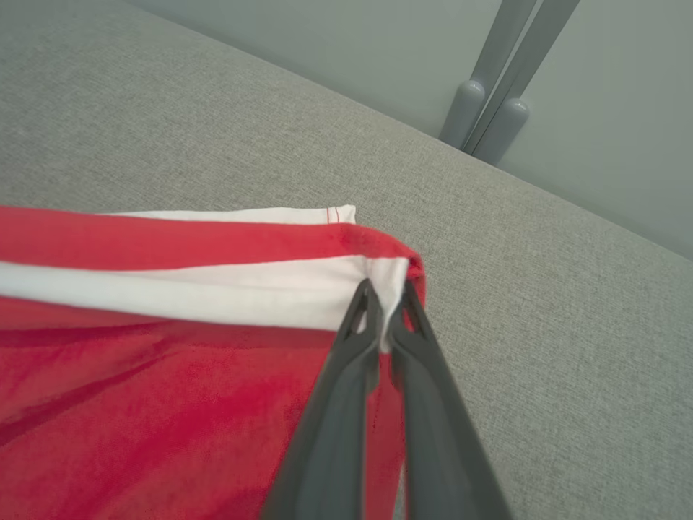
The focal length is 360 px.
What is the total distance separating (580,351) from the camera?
205mm

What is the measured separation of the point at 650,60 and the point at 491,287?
36.9 cm

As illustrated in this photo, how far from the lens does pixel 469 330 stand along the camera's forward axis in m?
0.203

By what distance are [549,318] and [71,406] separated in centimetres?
25.2

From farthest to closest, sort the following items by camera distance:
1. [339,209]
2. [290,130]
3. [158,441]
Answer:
[290,130] > [339,209] > [158,441]

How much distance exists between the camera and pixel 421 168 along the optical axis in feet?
0.849

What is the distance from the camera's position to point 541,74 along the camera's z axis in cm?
43.0

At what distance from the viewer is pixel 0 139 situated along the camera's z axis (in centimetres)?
22.9

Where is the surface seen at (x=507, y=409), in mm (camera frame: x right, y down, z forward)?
(87, 81, 186)

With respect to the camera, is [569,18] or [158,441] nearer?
[158,441]

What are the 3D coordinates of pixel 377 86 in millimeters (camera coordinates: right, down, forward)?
(49, -274, 555)

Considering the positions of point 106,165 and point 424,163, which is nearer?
point 106,165

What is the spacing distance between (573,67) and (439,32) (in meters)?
0.172

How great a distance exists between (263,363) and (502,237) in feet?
0.569

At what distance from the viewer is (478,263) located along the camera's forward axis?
0.224 metres

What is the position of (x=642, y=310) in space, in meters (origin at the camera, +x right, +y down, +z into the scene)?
(0.200, 0.034, 0.224)

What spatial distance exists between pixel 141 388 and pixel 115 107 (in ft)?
0.636

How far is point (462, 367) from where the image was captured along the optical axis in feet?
0.633

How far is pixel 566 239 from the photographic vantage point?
0.245 metres

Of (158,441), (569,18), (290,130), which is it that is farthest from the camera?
(569,18)

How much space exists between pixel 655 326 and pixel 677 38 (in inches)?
12.84

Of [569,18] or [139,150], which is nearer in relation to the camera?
[139,150]

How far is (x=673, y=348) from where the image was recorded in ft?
0.701
